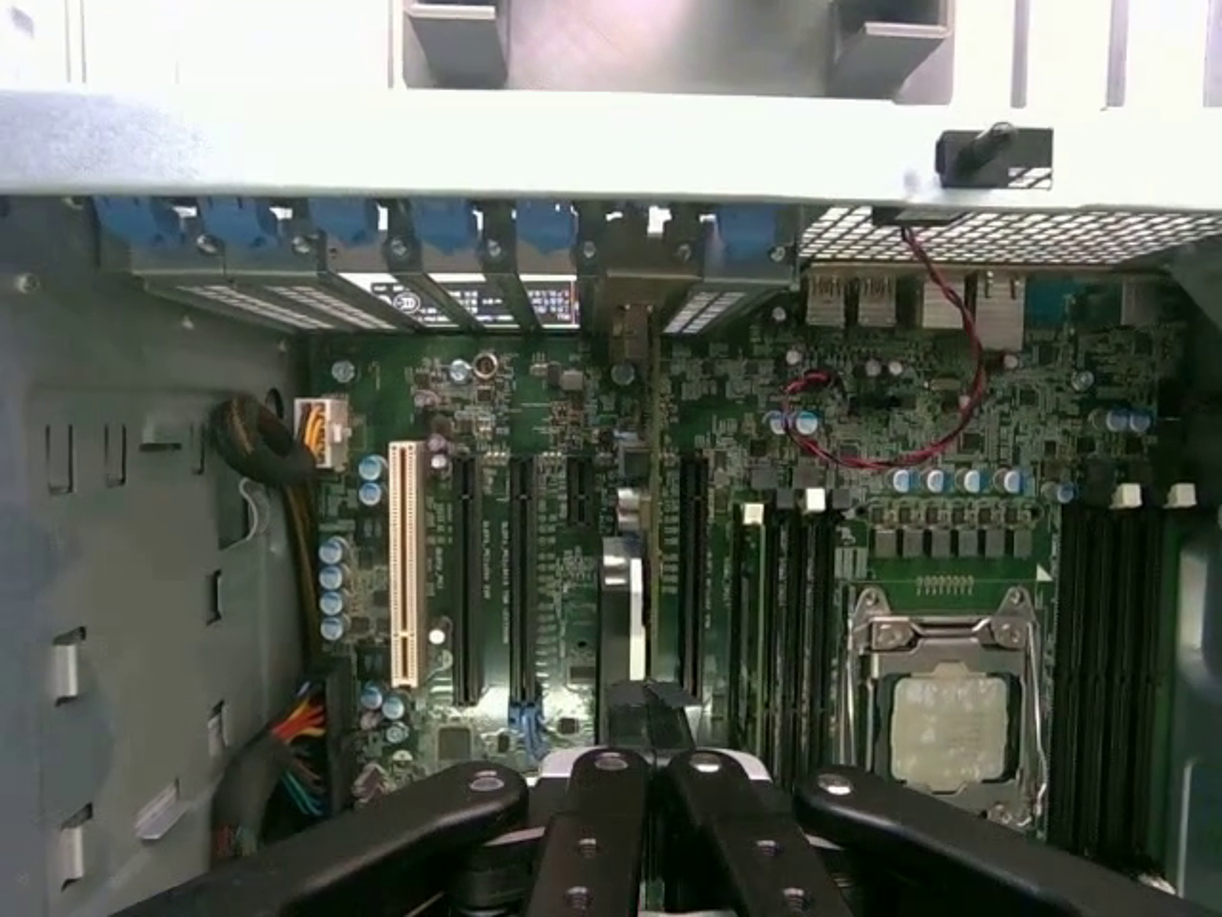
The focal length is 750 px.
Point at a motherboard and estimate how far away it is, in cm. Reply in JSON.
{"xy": [846, 610], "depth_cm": 27.7}
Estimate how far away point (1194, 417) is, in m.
0.273
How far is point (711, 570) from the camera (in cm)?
27.5
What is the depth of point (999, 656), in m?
0.277
